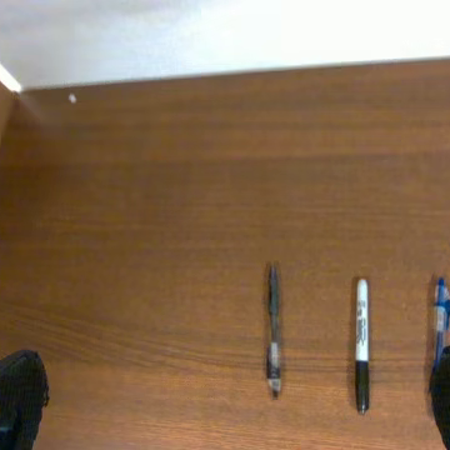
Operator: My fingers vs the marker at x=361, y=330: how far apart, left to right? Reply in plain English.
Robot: The left/right gap between the gripper fingers and the marker at x=361, y=330 measures 12.5 centimetres to the right.
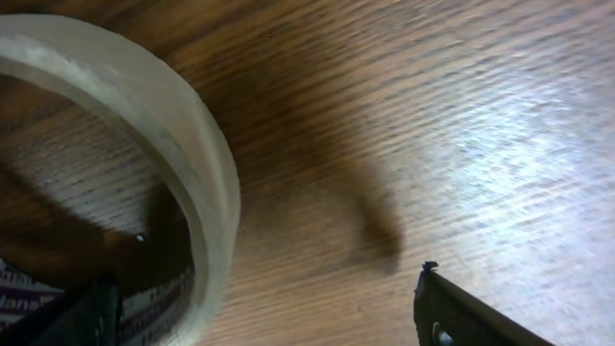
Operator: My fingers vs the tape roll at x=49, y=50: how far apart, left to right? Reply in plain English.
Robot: The left/right gap between the gripper fingers and the tape roll at x=49, y=50 measures 3.8 centimetres to the left.
